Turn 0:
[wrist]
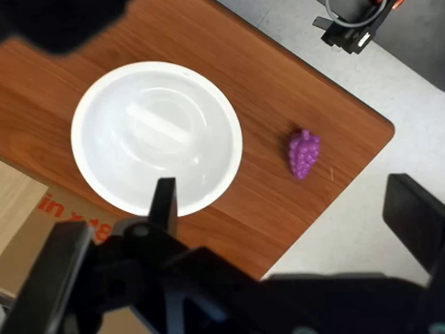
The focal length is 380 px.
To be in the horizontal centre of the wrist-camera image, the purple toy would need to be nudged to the left.
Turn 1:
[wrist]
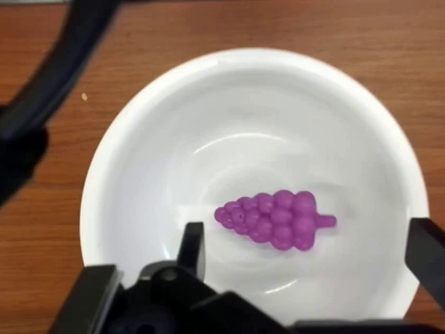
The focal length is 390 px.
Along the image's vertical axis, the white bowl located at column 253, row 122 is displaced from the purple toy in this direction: up.
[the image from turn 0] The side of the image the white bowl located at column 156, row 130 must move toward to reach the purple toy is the right.
